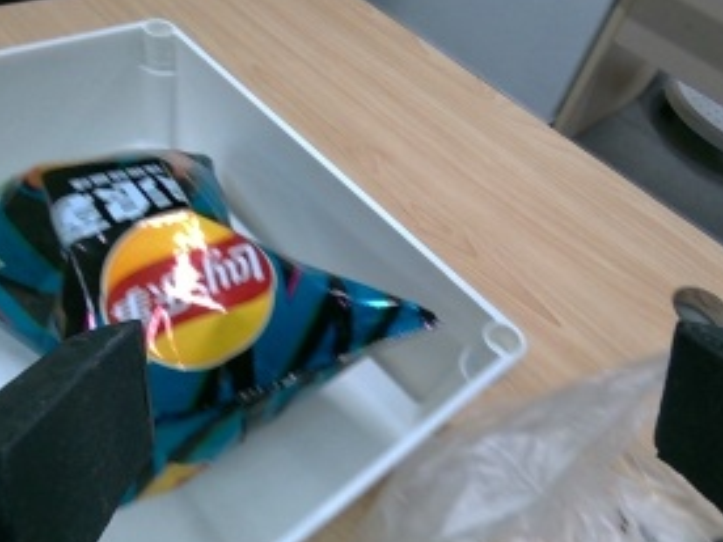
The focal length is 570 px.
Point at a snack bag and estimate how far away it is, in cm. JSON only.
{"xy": [100, 244], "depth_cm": 18.9}
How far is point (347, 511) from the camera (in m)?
0.265
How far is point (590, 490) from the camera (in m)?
0.290
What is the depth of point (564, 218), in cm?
43.4
